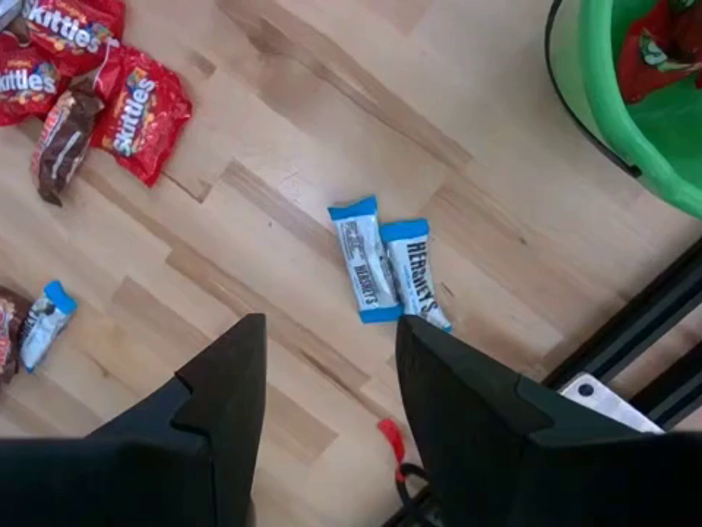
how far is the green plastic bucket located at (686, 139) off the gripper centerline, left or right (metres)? 0.213 m to the right
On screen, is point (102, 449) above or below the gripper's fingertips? Below
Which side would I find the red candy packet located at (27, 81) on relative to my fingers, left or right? Left
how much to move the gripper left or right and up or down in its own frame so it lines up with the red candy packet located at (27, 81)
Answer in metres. 0.203 m to the left, 0.058 m up
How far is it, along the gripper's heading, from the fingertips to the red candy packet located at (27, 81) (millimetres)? 259 mm
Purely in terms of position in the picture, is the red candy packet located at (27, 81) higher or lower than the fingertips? Higher
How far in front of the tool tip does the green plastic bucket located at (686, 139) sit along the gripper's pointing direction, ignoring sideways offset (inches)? 7.3 in
